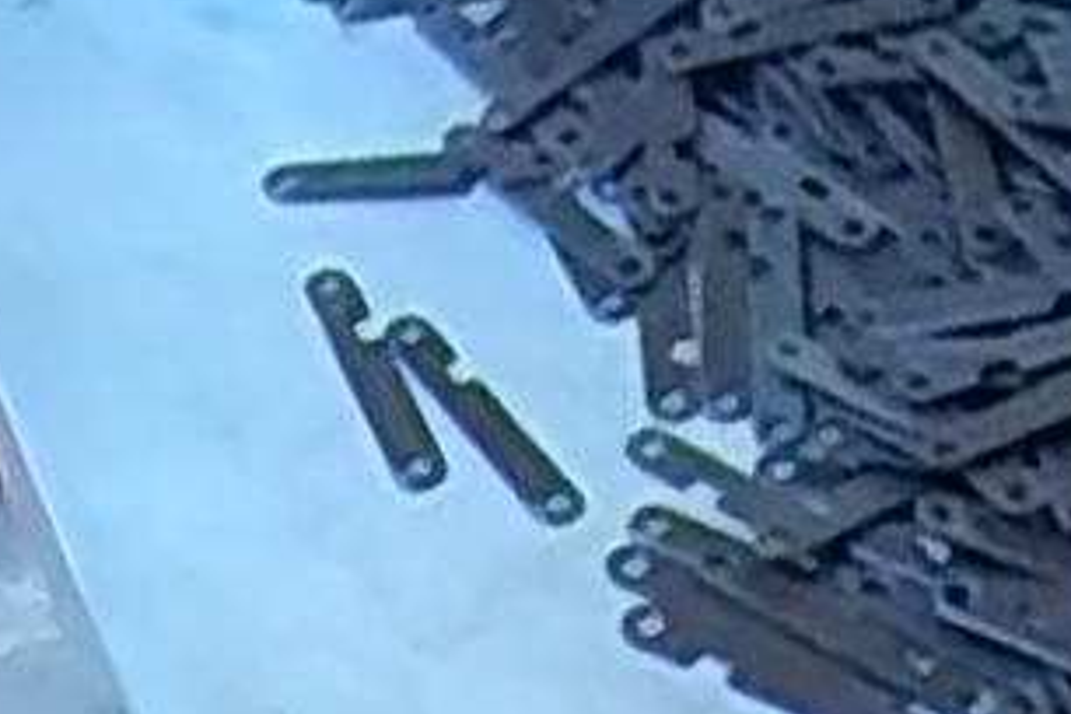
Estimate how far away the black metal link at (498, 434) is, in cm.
44.8
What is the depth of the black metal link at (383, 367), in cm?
45.3
